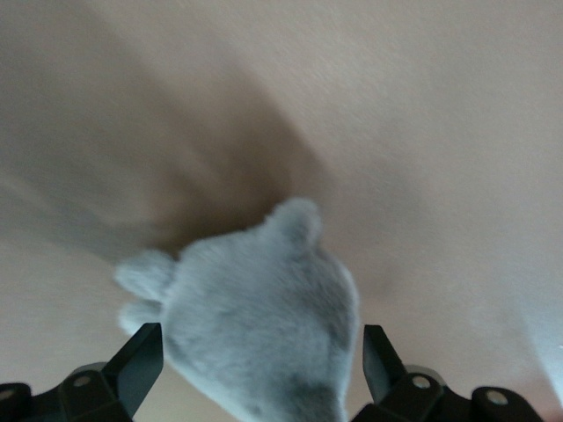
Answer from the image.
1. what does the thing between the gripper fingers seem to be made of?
it seems to be made of soft, fuzzy fabric.
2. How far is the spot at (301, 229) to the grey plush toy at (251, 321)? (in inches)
About 1.6 in
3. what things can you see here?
there's a fuzzy plush toy, a pale surface behind it and two black gripper fingers.
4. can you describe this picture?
a blurry close-up shows a soft grey-blue stuffed toy between two black gripper fingers, with a shadow on the pale surface by it.
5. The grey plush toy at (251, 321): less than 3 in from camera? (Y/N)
N
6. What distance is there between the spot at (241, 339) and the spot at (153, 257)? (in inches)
About 2.4 in
